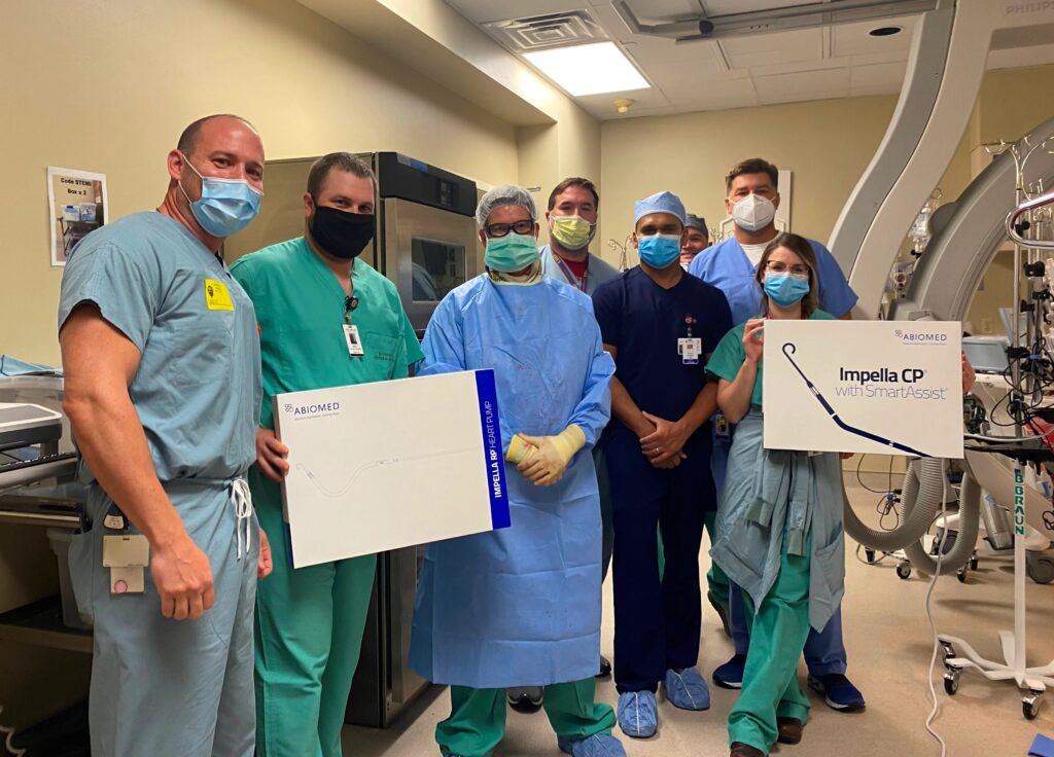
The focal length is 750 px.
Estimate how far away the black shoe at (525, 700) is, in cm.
252.3
